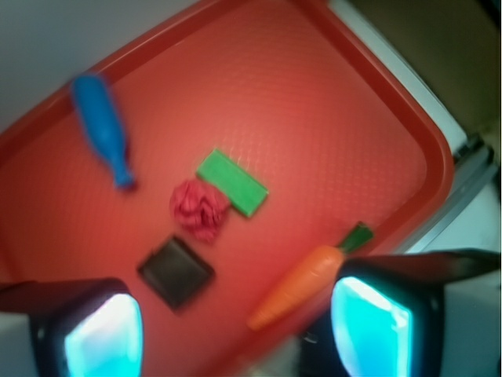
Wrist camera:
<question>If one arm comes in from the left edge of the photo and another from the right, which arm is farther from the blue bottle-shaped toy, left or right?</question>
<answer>right</answer>
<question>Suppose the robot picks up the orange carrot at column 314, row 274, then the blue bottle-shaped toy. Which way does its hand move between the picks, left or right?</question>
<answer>left</answer>
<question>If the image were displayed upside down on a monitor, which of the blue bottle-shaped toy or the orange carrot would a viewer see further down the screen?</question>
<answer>the blue bottle-shaped toy</answer>
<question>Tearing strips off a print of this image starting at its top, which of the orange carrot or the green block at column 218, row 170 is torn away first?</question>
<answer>the green block</answer>
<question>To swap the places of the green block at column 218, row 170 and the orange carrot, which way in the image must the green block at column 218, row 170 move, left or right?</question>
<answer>right</answer>
